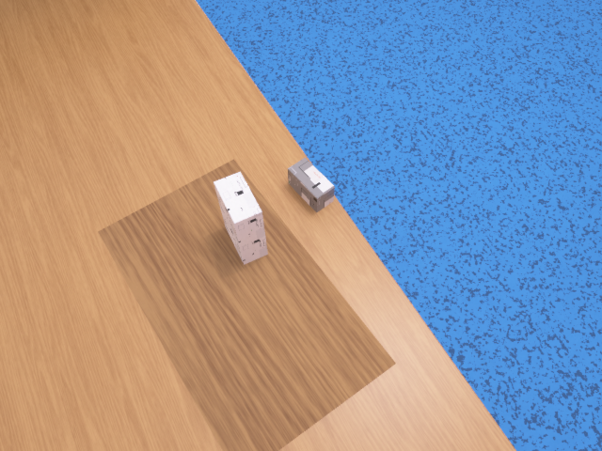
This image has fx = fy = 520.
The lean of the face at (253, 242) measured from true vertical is 0°.
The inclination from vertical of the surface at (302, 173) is 89°.
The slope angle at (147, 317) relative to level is 7°.
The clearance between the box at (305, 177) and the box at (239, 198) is 9.0 cm.
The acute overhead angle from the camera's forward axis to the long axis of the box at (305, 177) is 38°.
